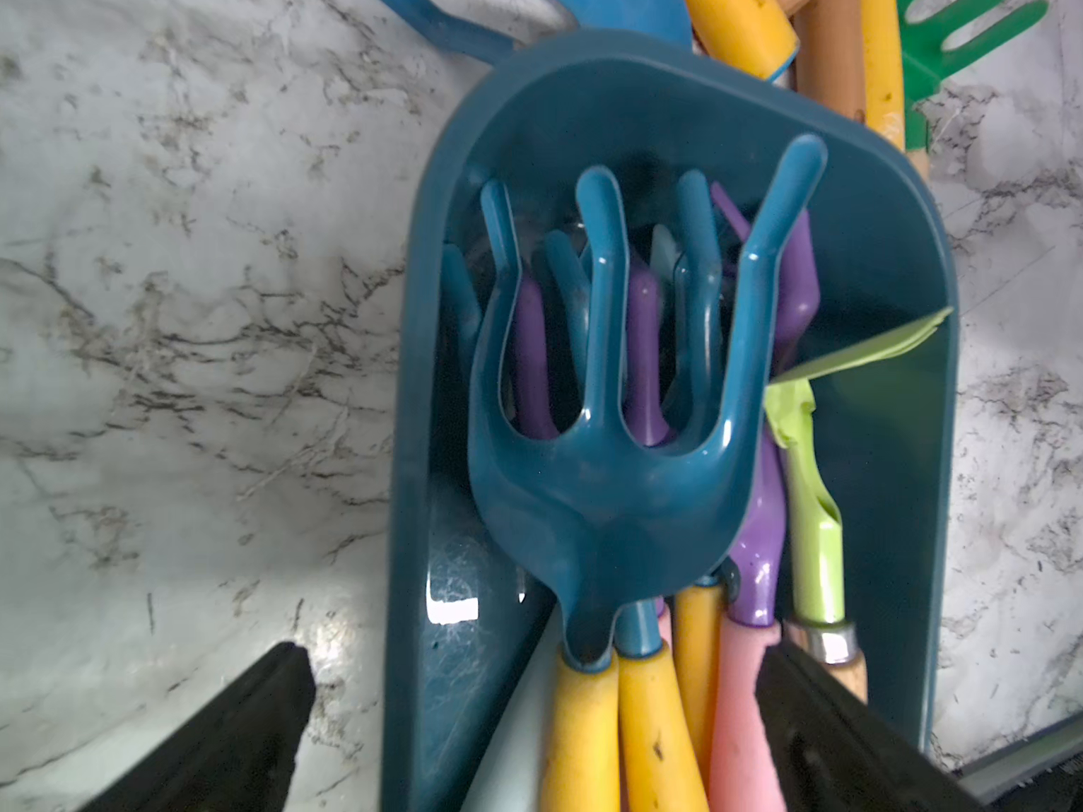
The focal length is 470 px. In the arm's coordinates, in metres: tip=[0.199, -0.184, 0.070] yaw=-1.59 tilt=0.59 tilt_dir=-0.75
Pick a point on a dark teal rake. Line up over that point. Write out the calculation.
Dark teal rake: at (605, 478)
Spot straight below the gripper: (455, 566)
Offset right in the picture ≈ 0.026 m
Offset up in the picture ≈ 0.032 m
Picture right, in the arm's axes = (cos(yaw), sin(yaw)) = (cos(-1.59), sin(-1.59)) = (-0.019, -1.000)
Picture up, in the arm's axes = (-sin(yaw), cos(yaw)) = (1.000, -0.019)
Move = offset right · picture right + offset up · picture up = 0.026 · (-0.019, -1.000) + 0.032 · (1.000, -0.019) = (0.032, -0.027) m
New position = tip + move = (0.199, -0.184) + (0.032, -0.027) = (0.231, -0.211) m
Distance to move = √(0.032² + (-0.027)²) = 0.042 m
Lined up to begin with (within 0.02 m)? 0.042 ≥ 0.02, so no
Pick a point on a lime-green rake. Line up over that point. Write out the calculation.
Lime-green rake: at (814, 552)
Spot straight below the gripper: (455, 566)
Offset right in the picture ≈ 0.090 m
Offset up in the picture ≈ 0.008 m
Picture right, in the arm's axes = (cos(yaw), sin(yaw)) = (cos(-1.59), sin(-1.59)) = (-0.019, -1.000)
Picture up, in the arm's axes = (-sin(yaw), cos(yaw)) = (1.000, -0.019)
Move = offset right · picture right + offset up · picture up = 0.090 · (-0.019, -1.000) + 0.008 · (1.000, -0.019) = (0.006, -0.090) m
New position = tip + move = (0.199, -0.184) + (0.006, -0.090) = (0.205, -0.274) m
Distance to move = √(0.006² + (-0.090)²) = 0.090 m
Lined up to begin with (within 0.02 m)? 0.090 ≥ 0.02, so no
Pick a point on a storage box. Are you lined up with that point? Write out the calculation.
Storage box: at (640, 89)
Spot straight below the gripper: (455, 566)
Offset right in the picture ≈ 0.028 m
Offset up in the picture ≈ 0.114 m
Picture right, in the arm's axes = (cos(yaw), sin(yaw)) = (cos(-1.59), sin(-1.59)) = (-0.019, -1.000)
Picture up, in the arm's axes = (-sin(yaw), cos(yaw)) = (1.000, -0.019)
Move = offset right · picture right + offset up · picture up = 0.028 · (-0.019, -1.000) + 0.114 · (1.000, -0.019) = (0.113, -0.030) m
New position = tip + move = (0.199, -0.184) + (0.113, -0.030) = (0.312, -0.214) m
Distance to move = √(0.113² + (-0.030)²) = 0.117 m
Lined up (within 0.02 m)? 0.117 ≥ 0.02, so no
